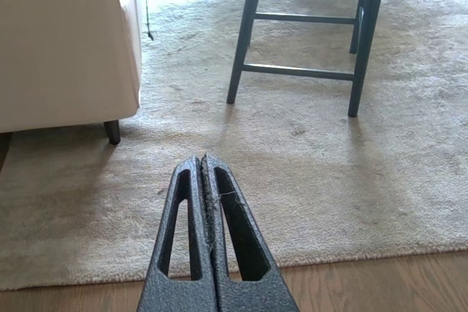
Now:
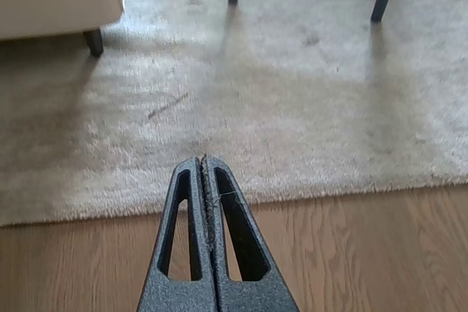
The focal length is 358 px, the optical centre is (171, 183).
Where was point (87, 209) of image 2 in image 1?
[100, 274]
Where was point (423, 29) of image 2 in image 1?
[393, 122]
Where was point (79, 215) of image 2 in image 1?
[91, 279]
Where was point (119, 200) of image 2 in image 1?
[129, 265]
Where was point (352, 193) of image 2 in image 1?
[345, 260]
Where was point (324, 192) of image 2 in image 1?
[318, 259]
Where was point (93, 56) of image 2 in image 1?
[111, 144]
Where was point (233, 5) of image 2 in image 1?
[230, 104]
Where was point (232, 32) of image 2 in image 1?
[230, 125]
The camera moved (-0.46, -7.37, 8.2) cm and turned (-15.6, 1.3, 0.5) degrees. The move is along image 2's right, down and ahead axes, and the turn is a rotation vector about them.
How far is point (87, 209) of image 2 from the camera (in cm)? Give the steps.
Match in image 1: (100, 274)
Lens distortion: small
Without the rotation = (100, 274) rotated by (15.6, -1.3, -0.5) degrees = (94, 175)
Disparity in y = 175 - 209 = -34 px
Pixels from centre = 175 - 183 = -8 px
Depth = (focal length × move down - pixels from centre × move ahead) / disparity = (358 × (-7.37) - (-8) × 8.2) / (-34) = (-2638.46 - (-65.6)) / (-34) = -2572.86 / (-34) = 75.7 cm
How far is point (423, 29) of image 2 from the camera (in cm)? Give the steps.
Match in image 1: (393, 122)
Lens distortion: small
Without the rotation = (393, 122) rotated by (15.6, -1.3, -0.5) degrees = (400, 14)
Disparity in x = 400 - 423 = -23 px
Pixels from centre = 400 - 171 = 229 px
Depth = (focal length × move right - pixels from centre × move ahead) / disparity = (358 × (-0.46) - 229 × 8.2) / (-23) = (-164.68 - 1877.8) / (-23) = -2042.48 / (-23) = 88.8 cm
